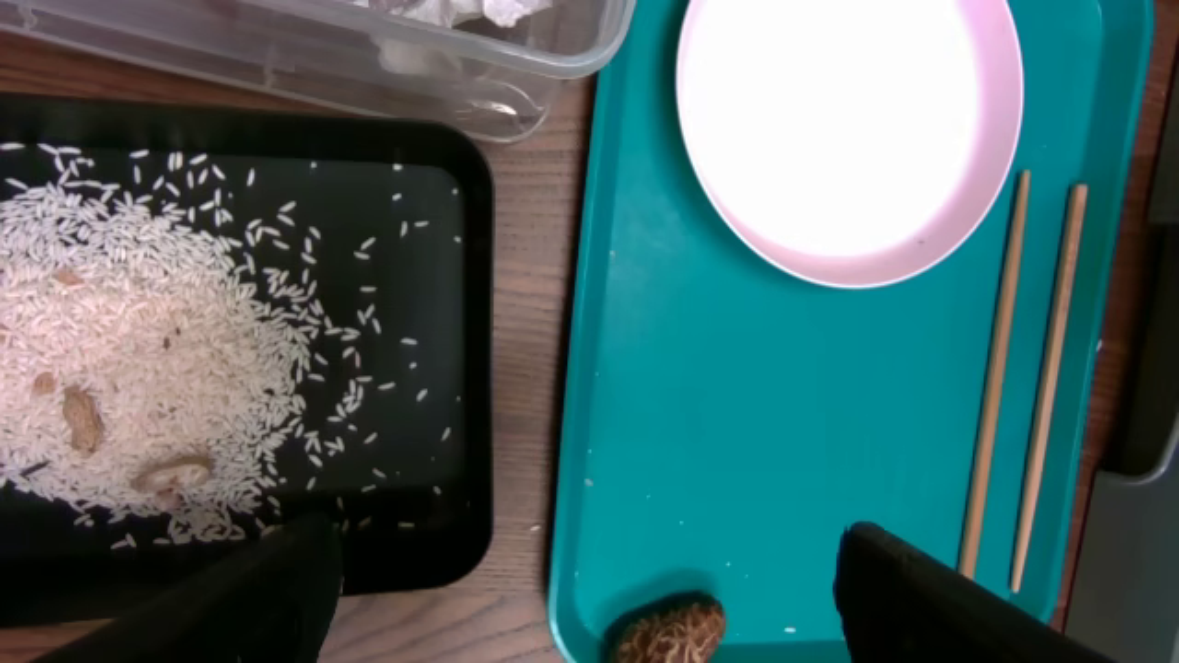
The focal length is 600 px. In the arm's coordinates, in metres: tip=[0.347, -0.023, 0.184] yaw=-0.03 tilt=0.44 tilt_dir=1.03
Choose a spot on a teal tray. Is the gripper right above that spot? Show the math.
Teal tray: pixel (776, 395)
Going straight down, the gripper lands at: (499, 375)
Gap right in the image ≈ 0.142 m
Gap up in the image ≈ -0.014 m
Image right, in the arm's axes = (cos(yaw), sin(yaw)) = (cos(-0.03), sin(-0.03)) = (1.000, -0.030)
Image up, in the arm's axes = (-sin(yaw), cos(yaw)) = (0.030, 1.000)
Move = gap right * image right + gap up * image up = 0.142 * (1.000, -0.030) + (-0.014) * (0.030, 1.000) = (0.142, -0.018) m
Goal = tip + move = (0.347, -0.023) + (0.142, -0.018) = (0.489, -0.041) m
Length of the move = sqrt(0.142^2 + (-0.018)^2) = 0.143 m
Lined up (within 0.02 m)? 0.143 >= 0.02, so no
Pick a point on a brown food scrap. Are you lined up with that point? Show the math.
Brown food scrap: pixel (80, 411)
Going straight down, the gripper lands at: (499, 375)
Gap right in the image ≈ -0.167 m
Gap up in the image ≈ -0.009 m
Image right, in the arm's axes = (cos(yaw), sin(yaw)) = (cos(-0.03), sin(-0.03)) = (1.000, -0.030)
Image up, in the arm's axes = (-sin(yaw), cos(yaw)) = (0.030, 1.000)
Move = gap right * image right + gap up * image up = -0.167 * (1.000, -0.030) + (-0.009) * (0.030, 1.000) = (-0.167, -0.004) m
Goal = tip + move = (0.347, -0.023) + (-0.167, -0.004) = (0.180, -0.027) m
Length of the move = sqrt((-0.167)^2 + (-0.004)^2) = 0.167 m
Lined up (within 0.02 m)? 0.167 >= 0.02, so no
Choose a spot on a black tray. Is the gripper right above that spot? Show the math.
Black tray: pixel (321, 159)
Going straight down, the gripper lands at: (499, 375)
Gap right in the image ≈ -0.075 m
Gap up in the image ≈ 0.095 m
Image right, in the arm's axes = (cos(yaw), sin(yaw)) = (cos(-0.03), sin(-0.03)) = (1.000, -0.030)
Image up, in the arm's axes = (-sin(yaw), cos(yaw)) = (0.030, 1.000)
Move = gap right * image right + gap up * image up = -0.075 * (1.000, -0.030) + 0.095 * (0.030, 1.000) = (-0.072, 0.097) m
Goal = tip + move = (0.347, -0.023) + (-0.072, 0.097) = (0.275, 0.074) m
Length of the move = sqrt((-0.072)^2 + 0.097^2) = 0.121 m
Lined up (within 0.02 m)? 0.121 >= 0.02, so no
